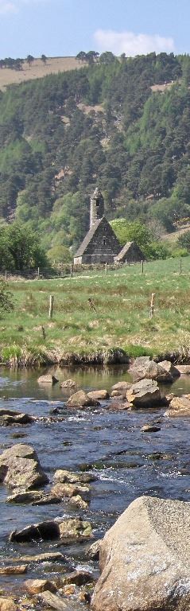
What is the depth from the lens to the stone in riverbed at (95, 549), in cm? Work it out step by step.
Edge pixels: (98, 540), (95, 560)
True span across the line of sight ≈ 35.1 cm
Span in pixels = √((98 - 95)² + (560 - 540)²) = 20 px
Focal length ≈ 830 px
Distance = focal length × true span / span in pixels = 830 × 35.1 / 20 = 1456.7 cm
